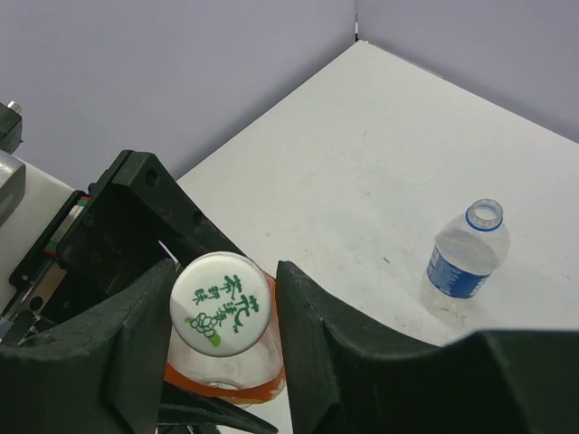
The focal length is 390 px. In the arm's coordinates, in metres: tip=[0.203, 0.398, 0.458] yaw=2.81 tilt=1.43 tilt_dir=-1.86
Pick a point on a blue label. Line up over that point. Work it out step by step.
Blue label: pixel (455, 278)
Going straight down, the gripper lands at: (323, 403)
Error right in the image: about 0.172 m
Error up in the image: about 0.111 m
Image right, in the arm's axes = (cos(yaw), sin(yaw)) = (cos(2.81), sin(2.81)) = (-0.946, 0.326)
Image up, in the arm's axes = (-sin(yaw), cos(yaw)) = (-0.326, -0.946)
Move = error right * image right + error up * image up = 0.172 * (-0.946, 0.326) + 0.111 * (-0.326, -0.946) = (-0.199, -0.049) m
Goal = tip + move = (0.203, 0.398) + (-0.199, -0.049) = (0.004, 0.349) m
Distance to move = sqrt((-0.199)^2 + (-0.049)^2) = 0.205 m
Lined up before the move (within 0.02 m)? 0.205 >= 0.02, so no
